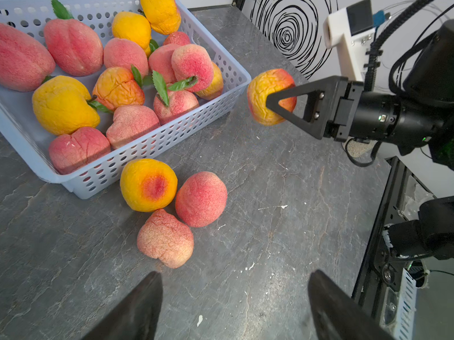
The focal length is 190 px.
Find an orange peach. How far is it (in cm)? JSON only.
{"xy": [165, 236], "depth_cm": 22.2}
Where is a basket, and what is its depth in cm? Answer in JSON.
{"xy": [25, 12], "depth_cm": 26.6}
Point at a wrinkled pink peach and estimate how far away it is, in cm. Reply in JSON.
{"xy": [123, 53], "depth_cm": 29.9}
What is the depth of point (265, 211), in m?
0.35
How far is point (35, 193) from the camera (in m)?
0.24
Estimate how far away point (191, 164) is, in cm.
34.0
